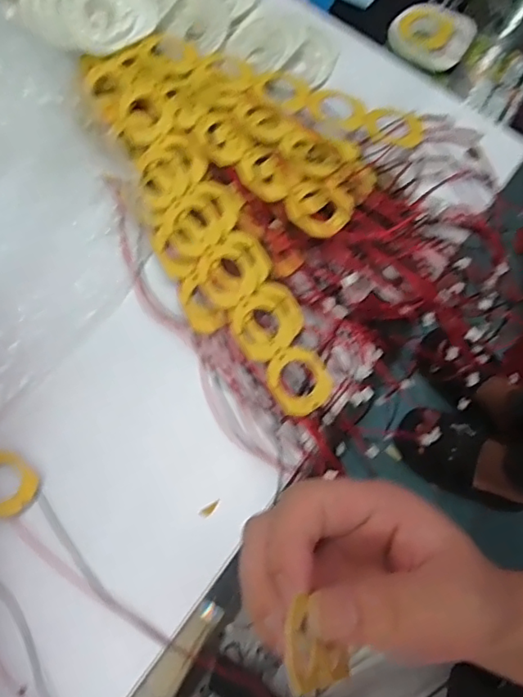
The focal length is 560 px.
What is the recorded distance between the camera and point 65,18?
1.266 feet

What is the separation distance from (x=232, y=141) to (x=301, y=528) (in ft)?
0.841

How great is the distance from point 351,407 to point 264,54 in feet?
0.842

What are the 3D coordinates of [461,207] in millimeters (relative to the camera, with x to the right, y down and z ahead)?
(132, -93, 386)

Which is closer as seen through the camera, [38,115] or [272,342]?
[272,342]

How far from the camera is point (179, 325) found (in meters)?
0.353

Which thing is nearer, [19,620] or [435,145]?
[19,620]

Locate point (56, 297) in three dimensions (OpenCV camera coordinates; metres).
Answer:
(-0.130, -0.032, 0.360)

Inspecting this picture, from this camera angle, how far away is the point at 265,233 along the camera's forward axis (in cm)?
35.8

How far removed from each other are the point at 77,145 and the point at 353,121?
0.181 m

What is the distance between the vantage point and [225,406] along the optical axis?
1.129 feet

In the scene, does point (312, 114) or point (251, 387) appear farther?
point (312, 114)

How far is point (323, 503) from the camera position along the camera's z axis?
22.5 cm

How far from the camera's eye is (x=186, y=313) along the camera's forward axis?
35.6 cm

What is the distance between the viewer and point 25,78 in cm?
37.7

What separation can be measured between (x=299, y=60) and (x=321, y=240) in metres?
0.151

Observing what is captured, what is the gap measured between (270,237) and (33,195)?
0.156 meters

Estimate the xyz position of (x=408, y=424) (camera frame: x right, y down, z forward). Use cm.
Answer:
(27.7, 14.5, 106.1)

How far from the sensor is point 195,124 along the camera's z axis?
14.72 inches

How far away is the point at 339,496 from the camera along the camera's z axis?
0.751 ft

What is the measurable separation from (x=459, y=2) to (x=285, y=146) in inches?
9.11
